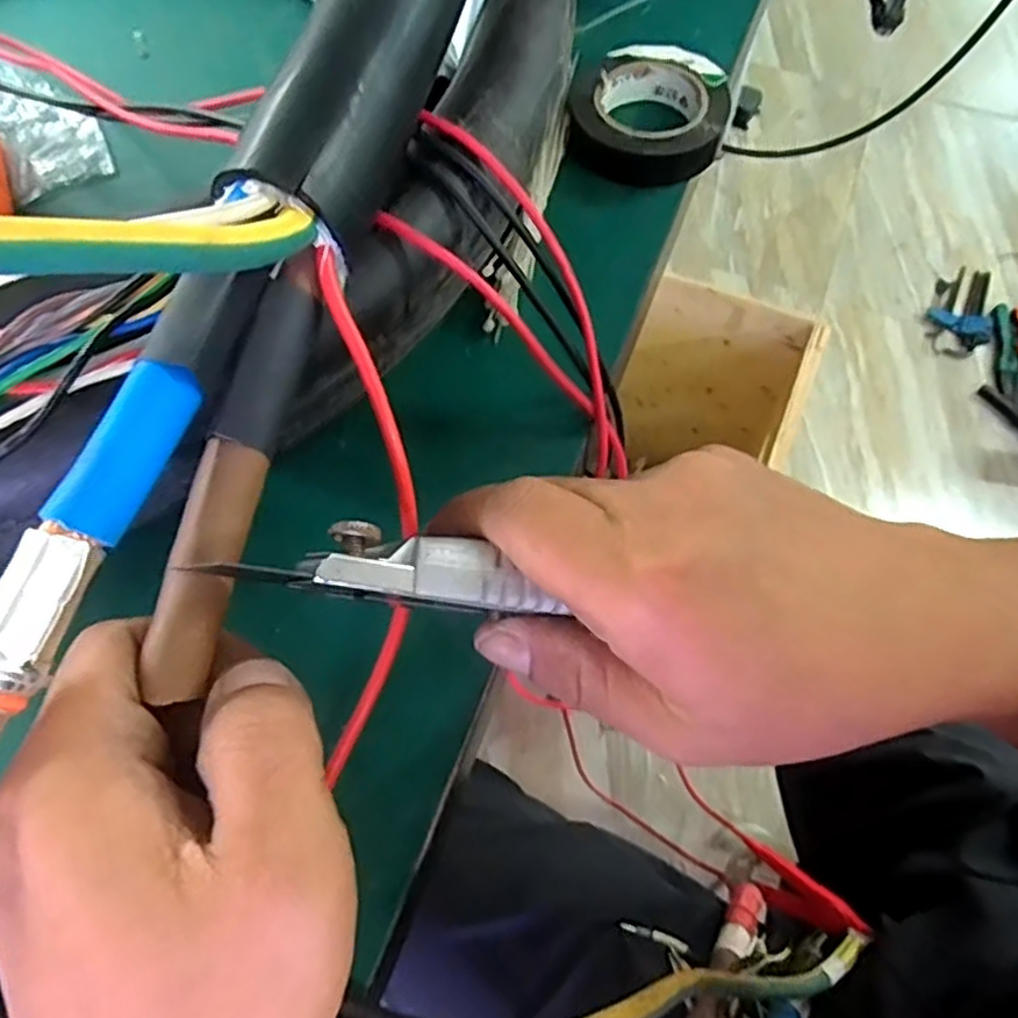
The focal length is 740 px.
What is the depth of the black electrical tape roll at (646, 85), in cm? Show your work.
Opposite edges: (568, 113), (731, 113)
Actual size ≈ 7.6 cm
Apparent size = 731 − 568 = 163 px
Distance = focal length × actual size / apparent size = 740 × 7.6 / 163 = 34.5 cm
